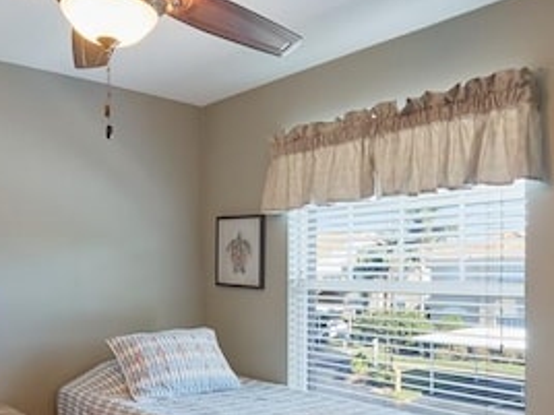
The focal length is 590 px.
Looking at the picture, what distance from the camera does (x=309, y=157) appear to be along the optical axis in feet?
10.8

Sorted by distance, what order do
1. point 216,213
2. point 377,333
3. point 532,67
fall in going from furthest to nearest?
point 216,213 > point 377,333 > point 532,67

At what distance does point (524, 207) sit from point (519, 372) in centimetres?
68

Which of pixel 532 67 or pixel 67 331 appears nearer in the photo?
pixel 532 67

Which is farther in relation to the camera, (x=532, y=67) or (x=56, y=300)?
(x=56, y=300)

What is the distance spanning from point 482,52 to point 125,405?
2289 millimetres

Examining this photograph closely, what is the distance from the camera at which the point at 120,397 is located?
9.53 ft

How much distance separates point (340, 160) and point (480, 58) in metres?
0.81

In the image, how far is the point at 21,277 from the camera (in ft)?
10.4

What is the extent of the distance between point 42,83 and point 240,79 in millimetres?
1135

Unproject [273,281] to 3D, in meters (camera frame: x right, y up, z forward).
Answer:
(-0.03, -0.46, 3.53)

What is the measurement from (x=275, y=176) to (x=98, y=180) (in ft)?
3.53

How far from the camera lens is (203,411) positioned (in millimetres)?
2666

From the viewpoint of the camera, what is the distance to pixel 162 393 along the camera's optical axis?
2.95 meters

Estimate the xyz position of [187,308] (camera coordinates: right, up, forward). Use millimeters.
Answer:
(-616, -694, 3896)

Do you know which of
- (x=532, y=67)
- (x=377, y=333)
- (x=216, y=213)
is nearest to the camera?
(x=532, y=67)

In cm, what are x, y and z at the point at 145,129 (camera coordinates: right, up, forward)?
(-85, 49, 379)

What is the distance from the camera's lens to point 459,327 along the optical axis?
105 inches

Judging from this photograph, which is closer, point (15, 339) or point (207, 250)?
point (15, 339)

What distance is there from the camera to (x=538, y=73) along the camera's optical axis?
2468 mm

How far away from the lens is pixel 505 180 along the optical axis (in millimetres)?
2384

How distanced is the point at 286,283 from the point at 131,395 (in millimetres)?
1098

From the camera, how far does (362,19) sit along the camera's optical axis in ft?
8.98
